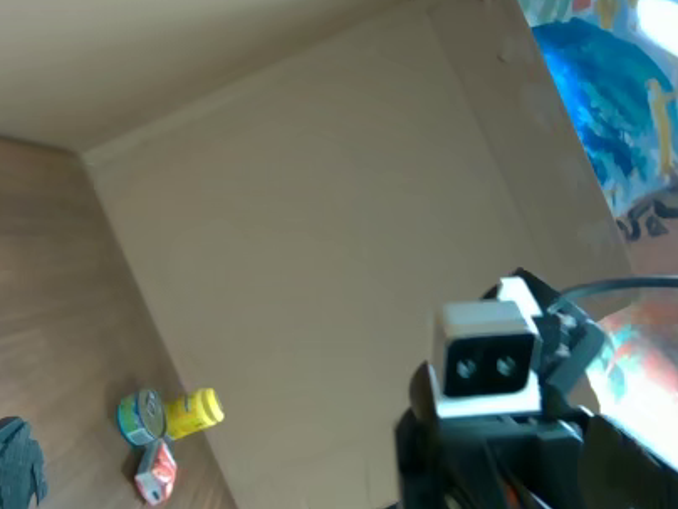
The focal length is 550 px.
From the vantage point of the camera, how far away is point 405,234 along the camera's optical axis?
0.93 metres

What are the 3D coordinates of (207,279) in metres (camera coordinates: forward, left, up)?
(0.925, 0.227, -0.043)

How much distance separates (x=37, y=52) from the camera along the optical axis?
553 mm

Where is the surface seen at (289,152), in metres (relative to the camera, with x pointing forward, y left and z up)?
(0.907, 0.084, 0.171)

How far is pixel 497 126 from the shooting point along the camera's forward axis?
3.016 ft

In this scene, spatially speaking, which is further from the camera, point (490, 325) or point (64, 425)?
point (64, 425)

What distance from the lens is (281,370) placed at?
94.2 centimetres

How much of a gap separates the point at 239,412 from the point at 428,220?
0.47 meters

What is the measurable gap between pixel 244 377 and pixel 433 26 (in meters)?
0.67

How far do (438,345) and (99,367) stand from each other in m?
0.59

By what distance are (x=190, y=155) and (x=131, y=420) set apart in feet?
1.43

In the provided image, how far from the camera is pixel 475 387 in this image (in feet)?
0.84

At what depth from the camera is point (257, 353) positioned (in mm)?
939

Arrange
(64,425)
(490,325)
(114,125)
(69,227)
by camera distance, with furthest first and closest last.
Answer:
1. (114,125)
2. (69,227)
3. (64,425)
4. (490,325)

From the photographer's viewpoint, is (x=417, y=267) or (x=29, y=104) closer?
(x=29, y=104)

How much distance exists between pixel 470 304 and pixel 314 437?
0.77 meters

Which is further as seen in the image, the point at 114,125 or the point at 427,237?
the point at 427,237

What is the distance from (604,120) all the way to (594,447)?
2.79m

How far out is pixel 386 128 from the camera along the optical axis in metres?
0.91

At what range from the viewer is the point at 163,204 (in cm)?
90.9

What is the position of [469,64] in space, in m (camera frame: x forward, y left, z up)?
(0.907, -0.214, 0.313)

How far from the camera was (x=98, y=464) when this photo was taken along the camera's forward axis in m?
0.62

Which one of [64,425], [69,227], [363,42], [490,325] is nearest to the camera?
[490,325]
